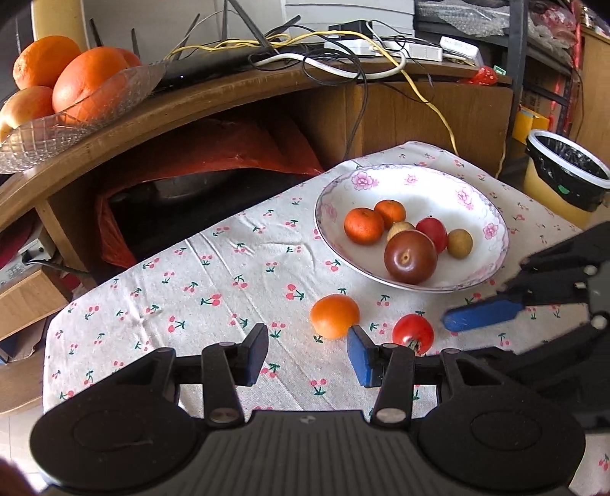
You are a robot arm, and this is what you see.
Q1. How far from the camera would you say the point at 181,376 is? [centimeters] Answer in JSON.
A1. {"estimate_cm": 8.6}

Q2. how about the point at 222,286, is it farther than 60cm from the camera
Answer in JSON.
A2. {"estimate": false}

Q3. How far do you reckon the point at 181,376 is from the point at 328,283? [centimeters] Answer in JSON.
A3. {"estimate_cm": 16.0}

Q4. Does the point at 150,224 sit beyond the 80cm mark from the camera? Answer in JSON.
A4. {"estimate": false}

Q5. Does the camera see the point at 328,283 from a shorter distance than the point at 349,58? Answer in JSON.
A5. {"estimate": true}

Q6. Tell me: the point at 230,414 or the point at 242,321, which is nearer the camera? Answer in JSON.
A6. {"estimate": "point at 230,414"}

